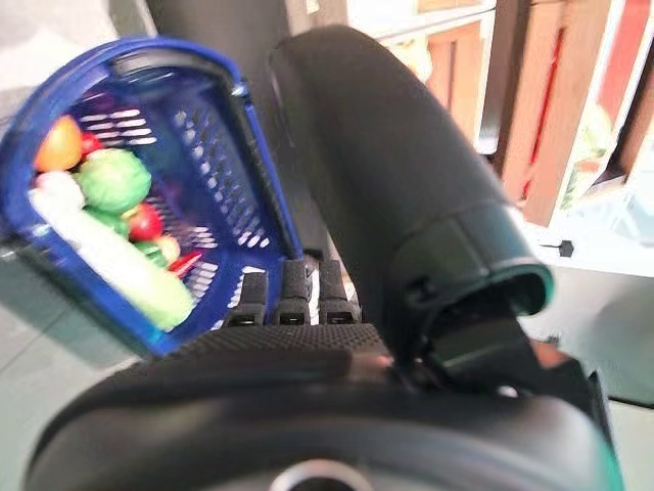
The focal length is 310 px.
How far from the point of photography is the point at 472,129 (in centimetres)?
66.7

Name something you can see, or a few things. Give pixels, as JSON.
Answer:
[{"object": "basket", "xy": [153, 55]}]
